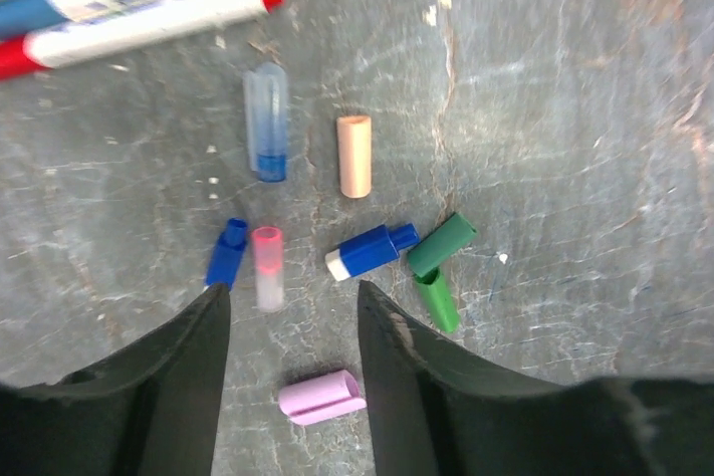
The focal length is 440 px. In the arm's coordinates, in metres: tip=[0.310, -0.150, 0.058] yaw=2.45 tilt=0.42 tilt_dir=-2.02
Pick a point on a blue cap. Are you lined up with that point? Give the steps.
Blue cap: pixel (231, 244)
Going straight down, the gripper lands at: (306, 227)
Error right in the image ~ -0.032 m
Error up in the image ~ -0.005 m
Image right, in the arm's axes = (cos(yaw), sin(yaw)) = (cos(2.45), sin(2.45)) = (-0.770, 0.638)
Image up, in the arm's axes = (-sin(yaw), cos(yaw)) = (-0.638, -0.770)
Move = error right * image right + error up * image up = -0.032 * (-0.770, 0.638) + (-0.005) * (-0.638, -0.770) = (0.028, -0.017) m
Target = tip + move = (0.310, -0.150) + (0.028, -0.017) = (0.338, -0.167) m
Distance to move = sqrt(0.028**2 + (-0.017)**2) = 0.033 m
Lined up (within 0.02 m)? 0.033 >= 0.02, so no
